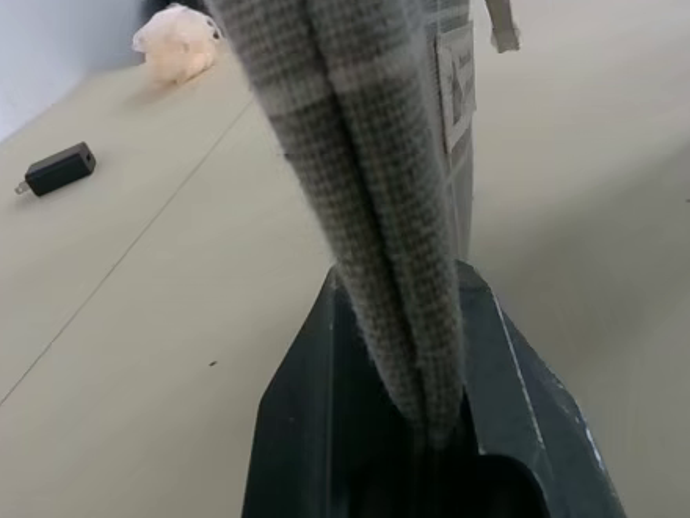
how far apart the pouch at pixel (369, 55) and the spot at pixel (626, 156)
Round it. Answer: 24 centimeters
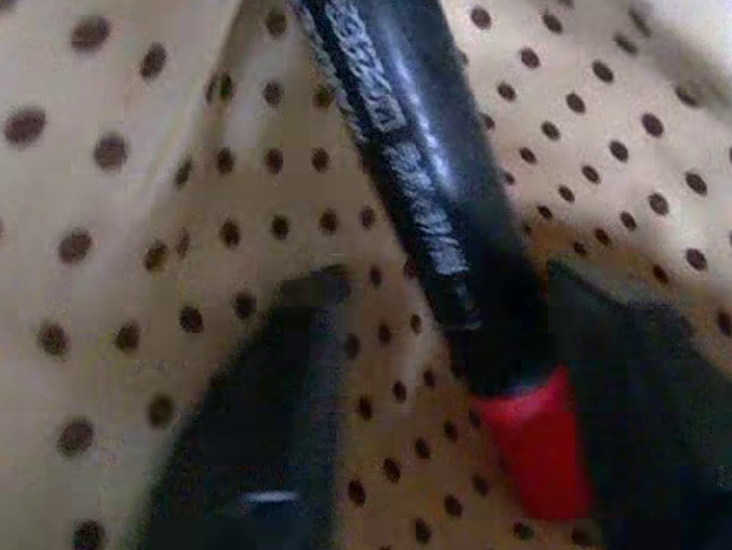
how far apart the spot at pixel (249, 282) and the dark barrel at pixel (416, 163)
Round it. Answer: 3 centimeters
